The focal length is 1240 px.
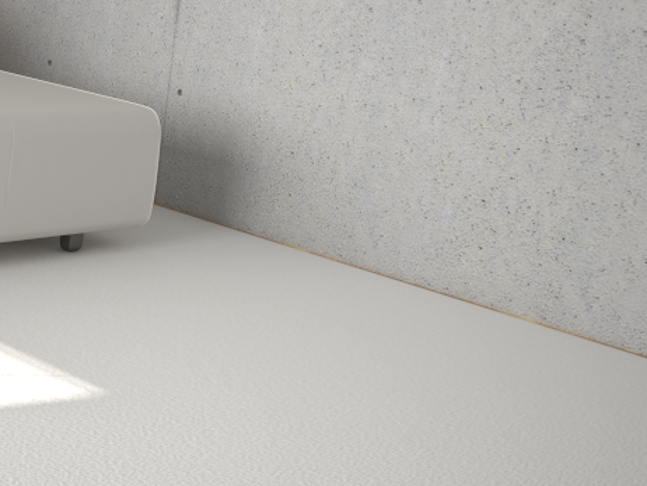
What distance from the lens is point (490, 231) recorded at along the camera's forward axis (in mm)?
4399

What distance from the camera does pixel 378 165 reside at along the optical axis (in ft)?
15.3

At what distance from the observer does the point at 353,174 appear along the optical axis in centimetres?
473

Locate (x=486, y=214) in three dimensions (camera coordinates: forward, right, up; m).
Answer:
(4.40, 0.57, 0.10)

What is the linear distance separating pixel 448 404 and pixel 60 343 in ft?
3.48

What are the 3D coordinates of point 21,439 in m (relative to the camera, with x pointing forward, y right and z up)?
(2.77, -0.66, -0.42)

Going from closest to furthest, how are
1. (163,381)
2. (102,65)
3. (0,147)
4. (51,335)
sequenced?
(163,381)
(51,335)
(0,147)
(102,65)

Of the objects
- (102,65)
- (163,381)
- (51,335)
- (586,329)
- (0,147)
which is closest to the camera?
(163,381)

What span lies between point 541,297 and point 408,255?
55cm

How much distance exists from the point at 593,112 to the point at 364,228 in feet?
3.38

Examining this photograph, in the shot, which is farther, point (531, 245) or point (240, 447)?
point (531, 245)

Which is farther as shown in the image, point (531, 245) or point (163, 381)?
point (531, 245)

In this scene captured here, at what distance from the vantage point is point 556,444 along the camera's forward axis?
320cm

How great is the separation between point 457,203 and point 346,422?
1503 mm

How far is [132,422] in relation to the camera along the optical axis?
2.95 meters

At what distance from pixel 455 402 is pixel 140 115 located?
167 centimetres

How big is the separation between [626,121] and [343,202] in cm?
119

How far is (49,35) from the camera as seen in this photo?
18.8 ft

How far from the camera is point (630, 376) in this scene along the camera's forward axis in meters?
3.86

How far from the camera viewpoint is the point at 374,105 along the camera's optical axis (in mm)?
4643

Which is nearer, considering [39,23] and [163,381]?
[163,381]

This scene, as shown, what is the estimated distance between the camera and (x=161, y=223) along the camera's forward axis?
503cm

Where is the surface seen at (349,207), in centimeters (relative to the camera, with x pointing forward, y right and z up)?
(476, 10, 14)
